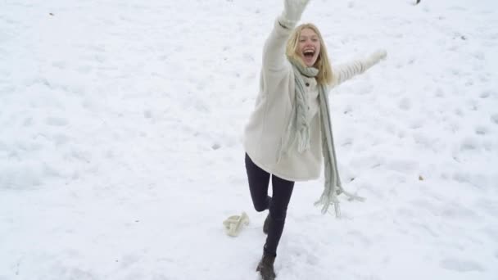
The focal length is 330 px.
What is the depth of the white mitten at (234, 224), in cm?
292.2
